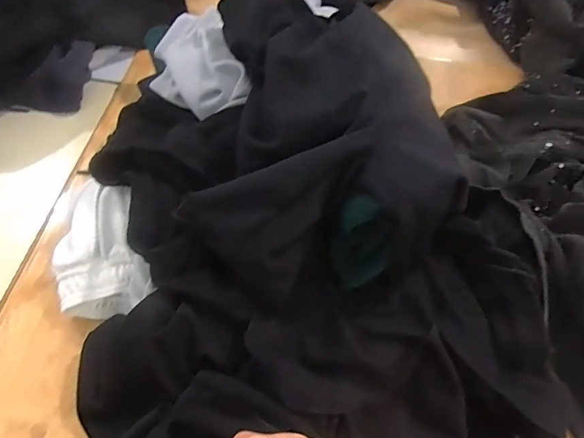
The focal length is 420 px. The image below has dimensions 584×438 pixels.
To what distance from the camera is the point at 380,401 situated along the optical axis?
39.6 cm

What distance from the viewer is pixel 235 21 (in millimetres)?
441

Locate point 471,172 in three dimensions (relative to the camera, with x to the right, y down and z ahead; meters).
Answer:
(0.218, -0.057, 0.515)

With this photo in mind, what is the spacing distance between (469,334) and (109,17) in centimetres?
70.9

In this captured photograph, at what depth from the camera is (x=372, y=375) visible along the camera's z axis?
40.1cm

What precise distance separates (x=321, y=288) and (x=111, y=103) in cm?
47.7

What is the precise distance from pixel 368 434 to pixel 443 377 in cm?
8.8

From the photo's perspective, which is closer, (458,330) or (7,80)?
(458,330)

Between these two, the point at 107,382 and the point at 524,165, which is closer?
the point at 107,382

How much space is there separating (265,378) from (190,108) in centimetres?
29.8

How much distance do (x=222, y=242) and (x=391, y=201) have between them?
0.490ft

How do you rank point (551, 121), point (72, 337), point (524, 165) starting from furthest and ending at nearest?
point (551, 121) > point (524, 165) > point (72, 337)

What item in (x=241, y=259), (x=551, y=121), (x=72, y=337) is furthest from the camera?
(x=551, y=121)

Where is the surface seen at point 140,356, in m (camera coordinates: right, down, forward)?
(-0.143, 0.130, 0.390)

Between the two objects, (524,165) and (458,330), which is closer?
(458,330)

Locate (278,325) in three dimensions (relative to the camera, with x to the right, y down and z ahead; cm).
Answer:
(-1.4, 10.2, 39.9)

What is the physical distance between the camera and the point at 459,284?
0.417m

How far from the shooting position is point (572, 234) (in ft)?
1.599

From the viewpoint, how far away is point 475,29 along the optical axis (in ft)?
2.819

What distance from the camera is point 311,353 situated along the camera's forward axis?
403 millimetres

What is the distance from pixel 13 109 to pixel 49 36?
12.2 centimetres

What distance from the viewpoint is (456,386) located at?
0.384 m

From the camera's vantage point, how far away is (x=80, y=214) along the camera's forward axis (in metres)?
0.453
